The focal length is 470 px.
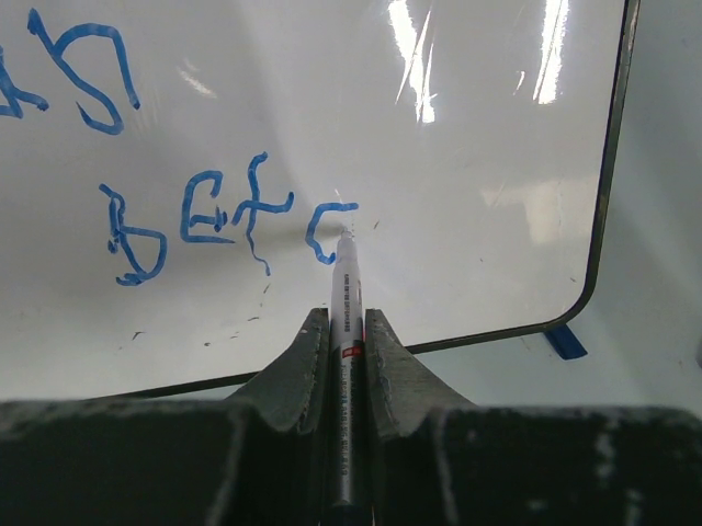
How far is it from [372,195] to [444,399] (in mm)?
140

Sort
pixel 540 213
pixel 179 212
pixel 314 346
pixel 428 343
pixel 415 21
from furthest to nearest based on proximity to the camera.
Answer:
pixel 428 343 → pixel 540 213 → pixel 179 212 → pixel 415 21 → pixel 314 346

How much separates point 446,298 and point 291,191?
97 millimetres

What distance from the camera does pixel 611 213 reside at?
1.077 ft

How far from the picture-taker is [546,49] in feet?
0.621

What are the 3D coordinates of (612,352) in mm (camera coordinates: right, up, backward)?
(168, -57, -300)

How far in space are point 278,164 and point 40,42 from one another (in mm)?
93

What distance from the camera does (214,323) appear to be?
23.3cm

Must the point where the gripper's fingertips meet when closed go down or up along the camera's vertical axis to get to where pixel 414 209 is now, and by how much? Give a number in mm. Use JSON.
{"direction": "up", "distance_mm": 43}

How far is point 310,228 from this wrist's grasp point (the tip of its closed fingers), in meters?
0.076

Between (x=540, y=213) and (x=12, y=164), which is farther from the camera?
(x=540, y=213)

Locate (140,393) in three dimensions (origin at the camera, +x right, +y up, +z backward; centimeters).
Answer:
(-11.0, -6.8, -24.7)

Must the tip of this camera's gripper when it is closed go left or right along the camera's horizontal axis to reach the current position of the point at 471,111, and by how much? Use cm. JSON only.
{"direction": "right", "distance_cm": 5.0}

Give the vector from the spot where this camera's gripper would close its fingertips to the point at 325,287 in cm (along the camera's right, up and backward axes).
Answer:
(-1.3, 0.7, -8.1)

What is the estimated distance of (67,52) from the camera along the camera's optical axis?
169 millimetres

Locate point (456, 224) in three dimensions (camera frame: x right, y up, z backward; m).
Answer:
(0.050, 0.018, -0.221)

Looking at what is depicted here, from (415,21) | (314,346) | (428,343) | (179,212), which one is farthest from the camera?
(428,343)

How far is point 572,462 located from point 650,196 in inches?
14.51

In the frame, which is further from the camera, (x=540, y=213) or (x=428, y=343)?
(x=428, y=343)

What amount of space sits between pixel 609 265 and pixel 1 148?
0.341 m

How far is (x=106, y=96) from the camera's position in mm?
178

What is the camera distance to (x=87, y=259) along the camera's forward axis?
20.9 centimetres

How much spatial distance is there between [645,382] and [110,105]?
0.332 m

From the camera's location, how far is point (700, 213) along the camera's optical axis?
336 millimetres

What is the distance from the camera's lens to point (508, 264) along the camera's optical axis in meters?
0.235

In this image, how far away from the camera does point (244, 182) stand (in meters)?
0.200

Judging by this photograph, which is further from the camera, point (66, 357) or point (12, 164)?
point (66, 357)
